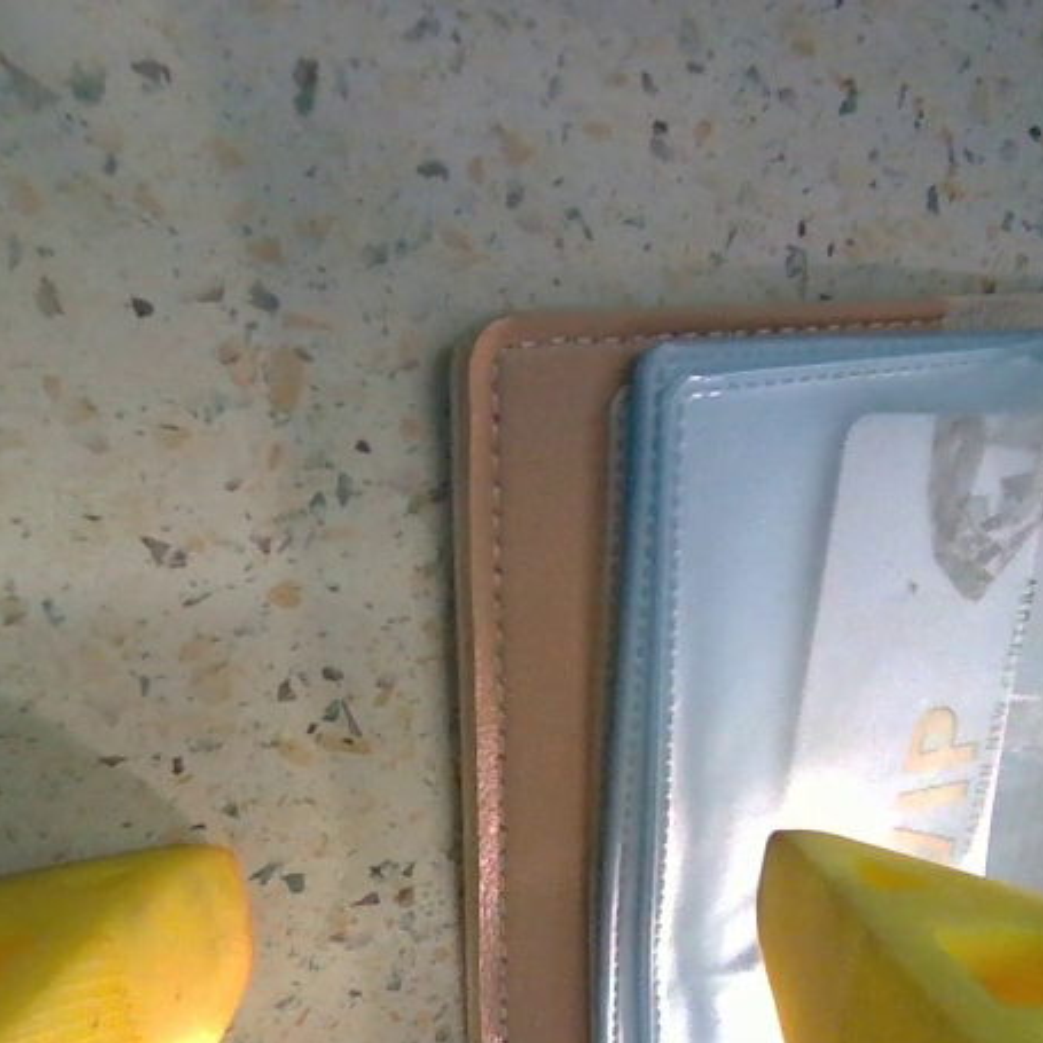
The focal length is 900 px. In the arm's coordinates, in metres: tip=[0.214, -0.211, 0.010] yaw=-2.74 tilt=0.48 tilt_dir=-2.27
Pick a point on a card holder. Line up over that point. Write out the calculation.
Card holder: pixel (542, 688)
Going straight down, the gripper lands at: (472, 860)
Error right in the image ≈ 0.008 m
Error up in the image ≈ 0.019 m
Image right, in the arm's axes = (cos(yaw), sin(yaw)) = (cos(-2.74), sin(-2.74)) = (-0.920, -0.391)
Image up, in the arm's axes = (-sin(yaw), cos(yaw)) = (0.391, -0.920)
Move = error right × image right + error up × image up = 0.008 × (-0.920, -0.391) + 0.019 × (0.391, -0.920) = (0.000, -0.021) m
New position = tip + move = (0.214, -0.211) + (0.000, -0.021) = (0.214, -0.232) m
Length of the move = √(0.000² + (-0.021)²) = 0.021 m
Lined up to begin with (within 0.02 m)? 0.021 ≥ 0.02, so no
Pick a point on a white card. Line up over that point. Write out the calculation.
White card: pixel (931, 620)
Going straight down, the gripper lands at: (472, 860)
Error right in the image ≈ 0.055 m
Error up in the image ≈ 0.022 m
Image right, in the arm's axes = (cos(yaw), sin(yaw)) = (cos(-2.74), sin(-2.74)) = (-0.920, -0.391)
Image up, in the arm's axes = (-sin(yaw), cos(yaw)) = (0.391, -0.920)
Move = error right × image right + error up × image up = 0.055 × (-0.920, -0.391) + 0.022 × (0.391, -0.920) = (-0.042, -0.042) m
New position = tip + move = (0.214, -0.211) + (-0.042, -0.042) = (0.172, -0.253) m
Length of the move = √((-0.042)² + (-0.042)²) = 0.059 m
Lined up to begin with (within 0.02 m)? 0.059 ≥ 0.02, so no
